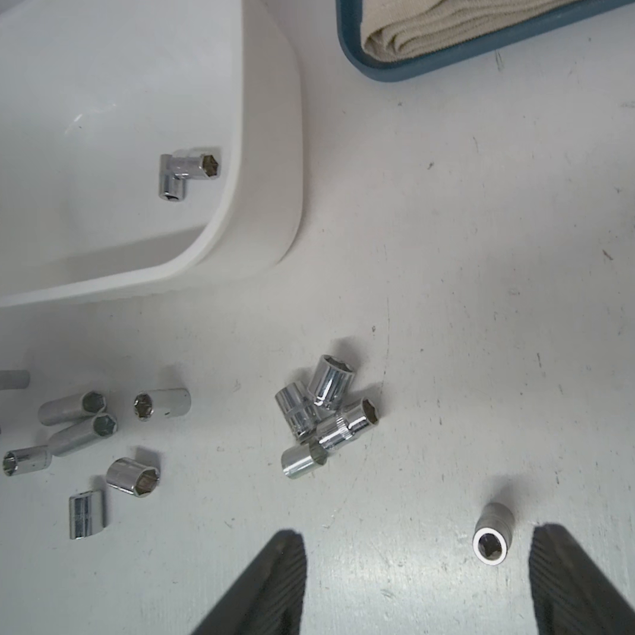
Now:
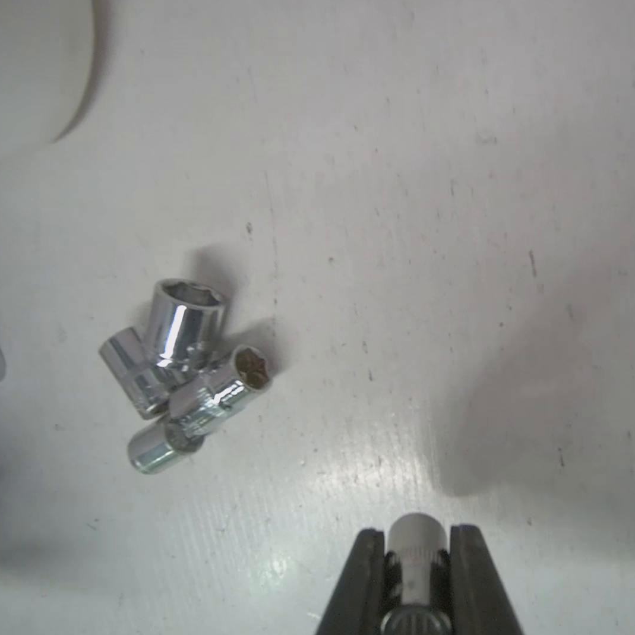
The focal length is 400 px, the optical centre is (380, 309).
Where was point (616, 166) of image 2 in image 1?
[581, 312]
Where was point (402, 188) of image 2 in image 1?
[465, 314]
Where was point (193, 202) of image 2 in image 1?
[339, 311]
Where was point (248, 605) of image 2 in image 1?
[340, 589]
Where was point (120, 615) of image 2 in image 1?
hidden
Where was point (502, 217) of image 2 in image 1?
[521, 334]
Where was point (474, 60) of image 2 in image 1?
[506, 254]
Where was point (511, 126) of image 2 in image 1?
[525, 288]
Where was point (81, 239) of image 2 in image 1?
[263, 326]
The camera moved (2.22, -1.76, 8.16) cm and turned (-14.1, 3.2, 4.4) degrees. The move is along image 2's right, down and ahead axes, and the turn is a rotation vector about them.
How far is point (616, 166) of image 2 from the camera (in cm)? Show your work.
Same point in image 1: (581, 312)
Lens distortion: small, but non-square pixels can throw off triangulation
Depth by eye ≈ 8.9 cm
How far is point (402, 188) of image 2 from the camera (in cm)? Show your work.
Same point in image 1: (465, 314)
Lens distortion: small, but non-square pixels can throw off triangulation
Depth by eye ≈ 10.3 cm
